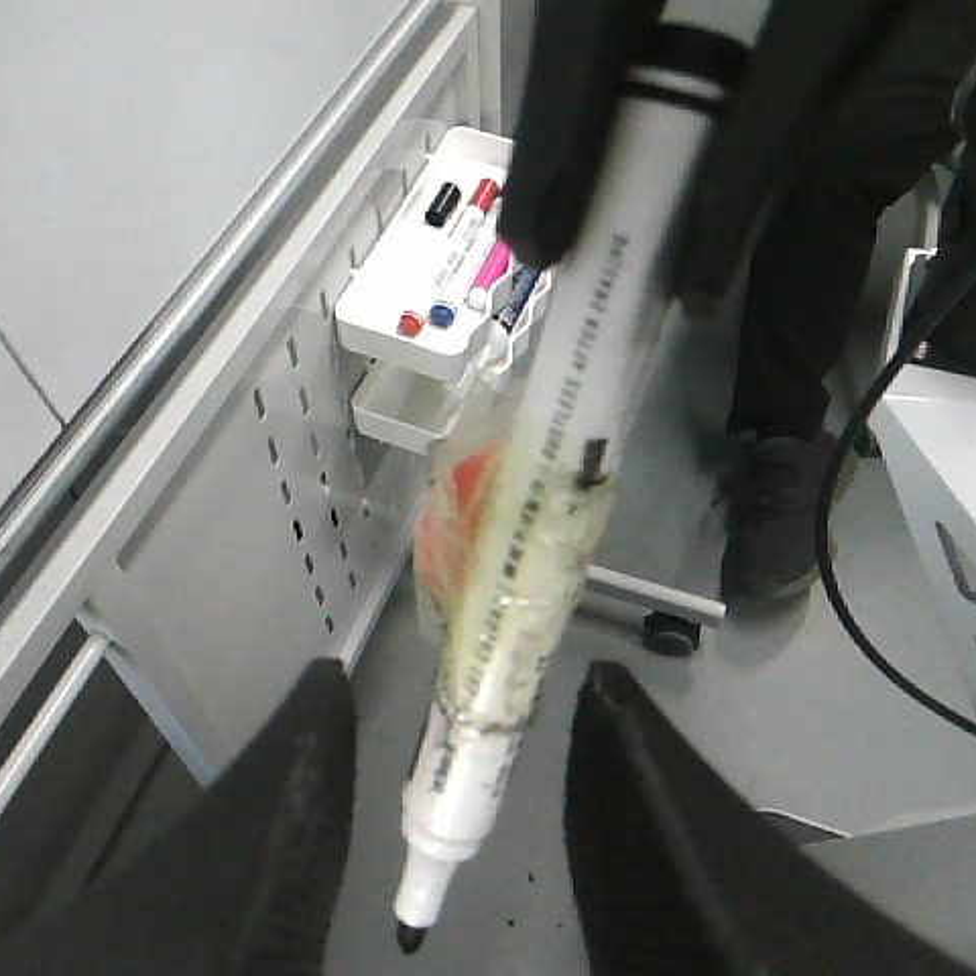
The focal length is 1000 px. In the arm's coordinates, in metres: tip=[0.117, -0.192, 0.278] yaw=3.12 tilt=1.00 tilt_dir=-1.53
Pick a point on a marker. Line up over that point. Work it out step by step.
Marker: pixel (556, 468)
Going straight down, the gripper lands at: (475, 830)
Gap right in the picture ≈ 0.011 m
Gap up in the picture ≈ 0.030 m
Picture right, in the arm's axes = (cos(yaw), sin(yaw)) = (cos(3.12), sin(3.12)) = (-1.000, 0.022)
Picture up, in the arm's axes = (-sin(yaw), cos(yaw)) = (-0.022, -1.000)
Move = gap right × picture right + gap up × picture up = 0.011 × (-1.000, 0.022) + 0.030 × (-0.022, -1.000) = (-0.012, -0.030) m
Goal = tip + move = (0.117, -0.192) + (-0.012, -0.030) = (0.105, -0.222) m
Length of the move = √((-0.012)² + (-0.030)²) = 0.032 m
Lined up before the move (within 0.02 m)? 0.032 ≥ 0.02, so no
